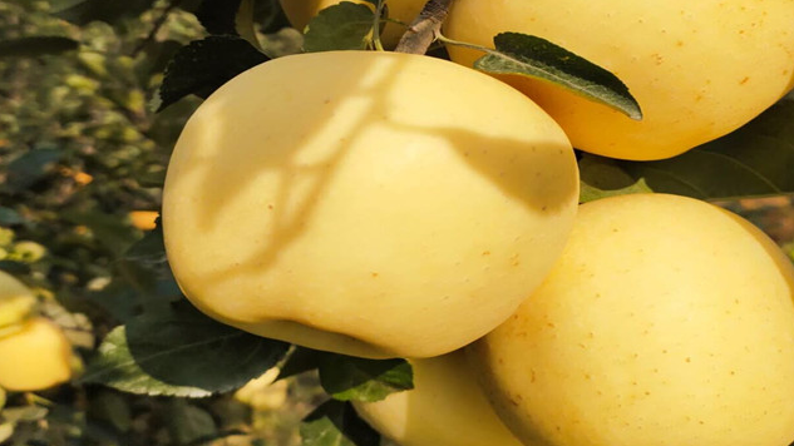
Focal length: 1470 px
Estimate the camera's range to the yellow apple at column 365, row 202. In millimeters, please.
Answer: 292 mm
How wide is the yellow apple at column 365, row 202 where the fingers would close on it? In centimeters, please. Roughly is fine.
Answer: 8 cm
